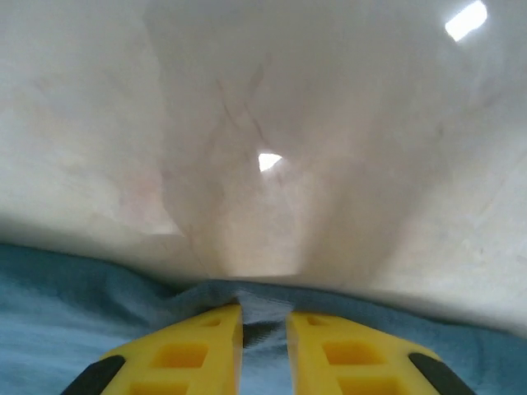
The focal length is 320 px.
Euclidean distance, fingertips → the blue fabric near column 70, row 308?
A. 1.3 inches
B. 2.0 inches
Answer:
B. 2.0 inches
